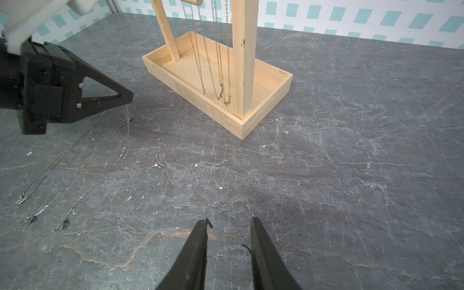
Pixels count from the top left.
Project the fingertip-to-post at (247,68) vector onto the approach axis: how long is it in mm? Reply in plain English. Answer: That'd be 156 mm.
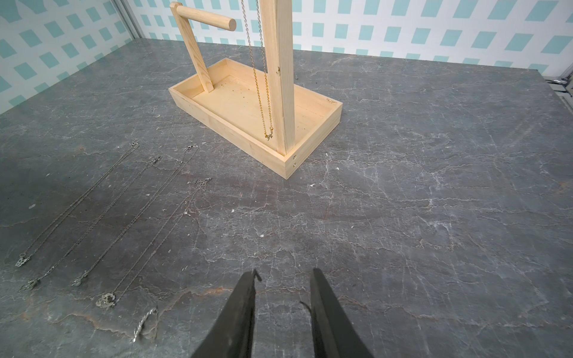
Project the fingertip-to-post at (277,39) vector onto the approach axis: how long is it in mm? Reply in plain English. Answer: That'd be 150 mm.
